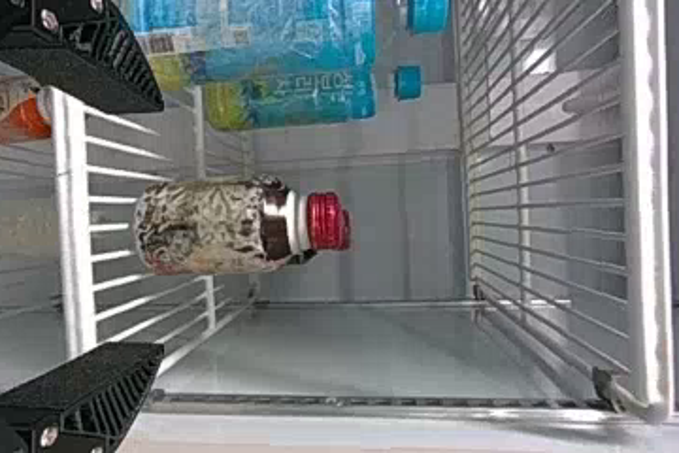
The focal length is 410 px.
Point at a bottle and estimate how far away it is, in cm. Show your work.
Location: (229, 225)
Edges: (134, 230), (345, 220)
Size in the image = √((345 − 134)² + (230 − 220)²) = 211 px
Real size ≈ 13.4 cm
Depth = focal length × real size / size in the image = 410 × 13.4 / 211 = 26.0 cm
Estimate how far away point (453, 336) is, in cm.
36.8
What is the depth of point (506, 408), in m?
0.22
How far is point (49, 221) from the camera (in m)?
0.43
